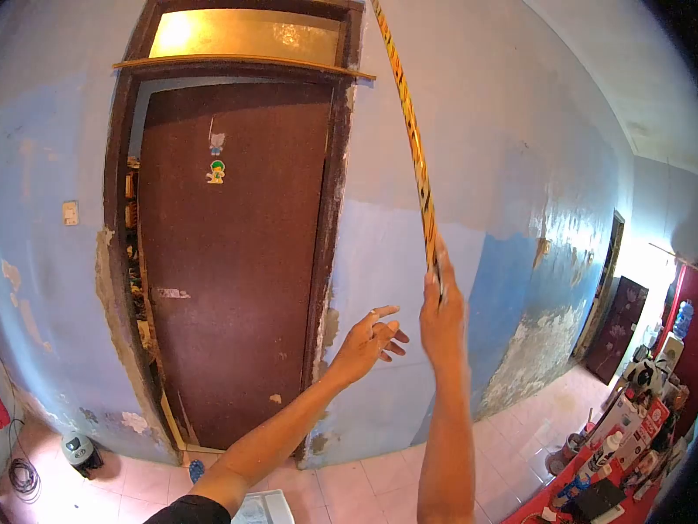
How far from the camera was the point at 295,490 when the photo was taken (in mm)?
1111

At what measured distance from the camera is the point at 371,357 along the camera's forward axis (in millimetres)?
368

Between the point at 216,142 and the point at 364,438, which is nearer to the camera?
the point at 216,142

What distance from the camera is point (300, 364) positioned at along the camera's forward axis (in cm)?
111.1

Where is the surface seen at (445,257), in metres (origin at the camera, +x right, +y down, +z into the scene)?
(0.131, -0.006, 0.350)

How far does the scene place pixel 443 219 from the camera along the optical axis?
96.3cm

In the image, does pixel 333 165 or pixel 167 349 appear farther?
pixel 167 349

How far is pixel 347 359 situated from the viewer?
368mm

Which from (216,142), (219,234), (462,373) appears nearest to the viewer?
(462,373)

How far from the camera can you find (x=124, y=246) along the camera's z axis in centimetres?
69.1

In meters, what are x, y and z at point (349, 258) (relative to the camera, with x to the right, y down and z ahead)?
(0.002, -0.013, 0.939)

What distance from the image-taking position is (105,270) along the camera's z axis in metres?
0.65

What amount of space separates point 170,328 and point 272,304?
52.9 cm

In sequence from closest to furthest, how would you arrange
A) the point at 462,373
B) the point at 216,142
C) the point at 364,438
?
the point at 462,373 → the point at 216,142 → the point at 364,438

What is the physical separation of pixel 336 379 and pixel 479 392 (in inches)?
65.79

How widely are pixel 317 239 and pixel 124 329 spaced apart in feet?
2.69

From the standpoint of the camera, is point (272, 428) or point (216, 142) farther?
point (216, 142)

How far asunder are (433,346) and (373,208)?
677 mm

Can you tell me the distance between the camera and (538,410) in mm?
1871

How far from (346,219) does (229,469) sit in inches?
30.74

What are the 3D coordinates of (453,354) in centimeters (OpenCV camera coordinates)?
(13.0, 11.1, 29.9)

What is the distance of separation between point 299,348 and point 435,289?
2.855 ft

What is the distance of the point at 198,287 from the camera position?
3.195ft
